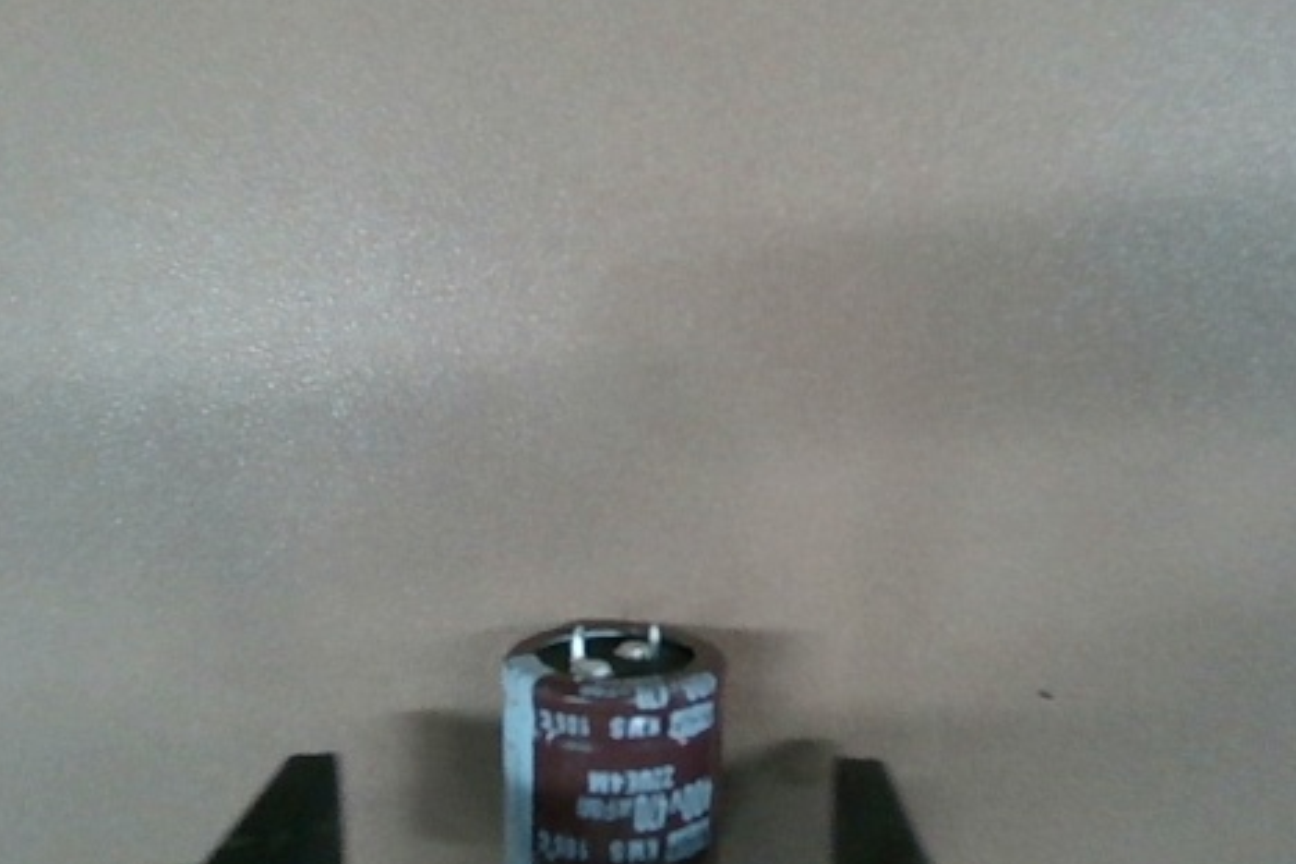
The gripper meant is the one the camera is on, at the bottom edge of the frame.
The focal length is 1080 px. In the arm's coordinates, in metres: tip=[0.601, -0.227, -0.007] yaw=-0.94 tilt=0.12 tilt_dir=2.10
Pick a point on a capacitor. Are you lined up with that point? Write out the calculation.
Capacitor: at (613, 832)
Spot straight below the gripper: (584, 835)
Offset right in the image ~ 0.009 m
Offset up in the image ~ 0.014 m
Image right, in the arm's axes = (cos(yaw), sin(yaw)) = (cos(-0.94), sin(-0.94)) = (0.590, -0.808)
Image up, in the arm's axes = (-sin(yaw), cos(yaw)) = (0.808, 0.590)
Move = offset right * image right + offset up * image up = 0.009 * (0.590, -0.808) + 0.014 * (0.808, 0.590) = (0.017, 0.001) m
Goal = tip + move = (0.601, -0.227) + (0.017, 0.001) = (0.618, -0.226) m
Distance to move = sqrt(0.017**2 + 0.001**2) = 0.017 m
Lined up (within 0.02 m)? 0.017 < 0.02, so yes
